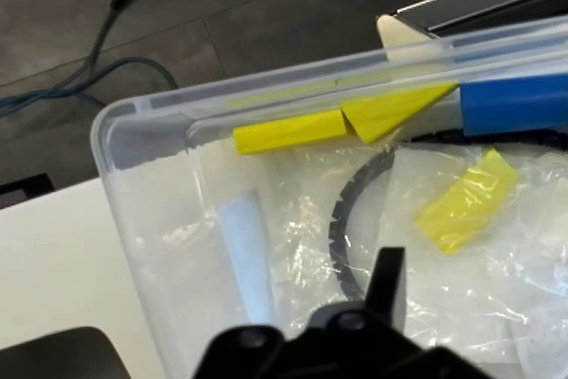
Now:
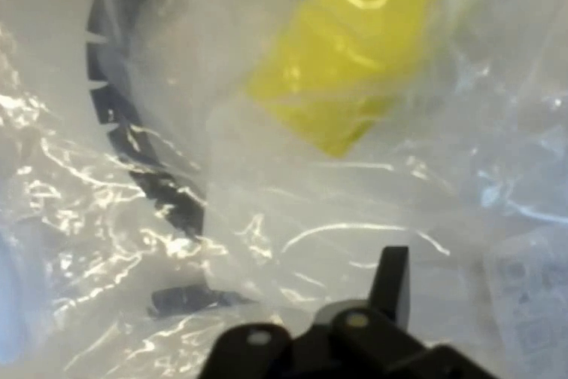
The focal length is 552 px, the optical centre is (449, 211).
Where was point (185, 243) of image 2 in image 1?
hidden
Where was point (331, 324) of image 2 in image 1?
on the gripper
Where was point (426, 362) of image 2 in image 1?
on the gripper
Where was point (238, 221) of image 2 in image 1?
hidden
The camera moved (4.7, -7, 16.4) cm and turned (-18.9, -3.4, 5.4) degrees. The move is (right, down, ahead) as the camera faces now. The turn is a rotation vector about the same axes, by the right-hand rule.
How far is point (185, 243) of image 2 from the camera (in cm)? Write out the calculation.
Match in image 1: hidden, so can't triangulate
Depth by eye ≈ 20.3 cm
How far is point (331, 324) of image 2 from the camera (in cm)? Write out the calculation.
Match in image 1: it moves with the camera, so can't triangulate
Depth by eye ≈ 11.4 cm
